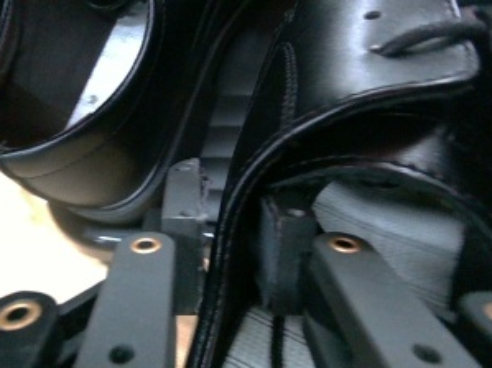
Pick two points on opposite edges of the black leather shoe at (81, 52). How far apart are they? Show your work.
True span: about 10.6 cm
Opposite edges: (3, 17), (208, 109)
Apparent span = sqrt((208 - 3)^2 + (109 - 17)^2) = 225 px
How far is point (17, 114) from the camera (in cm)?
16.2
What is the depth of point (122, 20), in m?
0.22
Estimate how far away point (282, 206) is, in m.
0.08
